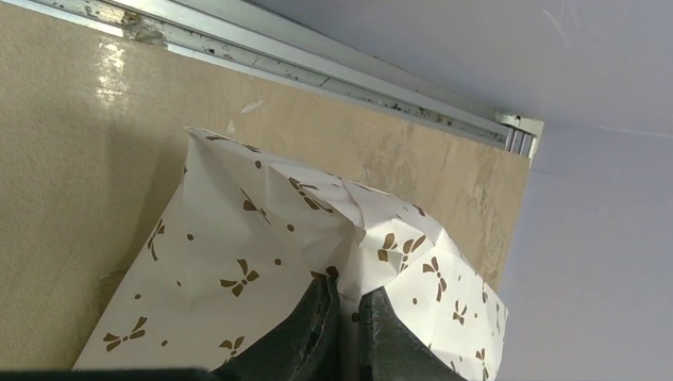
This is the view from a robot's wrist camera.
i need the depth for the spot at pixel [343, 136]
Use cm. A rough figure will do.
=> 31
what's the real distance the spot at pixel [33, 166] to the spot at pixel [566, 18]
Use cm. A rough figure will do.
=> 24
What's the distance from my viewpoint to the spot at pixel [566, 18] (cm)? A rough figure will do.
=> 22
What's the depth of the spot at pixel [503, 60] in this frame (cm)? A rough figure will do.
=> 31
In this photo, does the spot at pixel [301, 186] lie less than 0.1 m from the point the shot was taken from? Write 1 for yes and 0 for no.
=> 0
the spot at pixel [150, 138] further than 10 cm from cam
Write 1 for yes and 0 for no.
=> 1
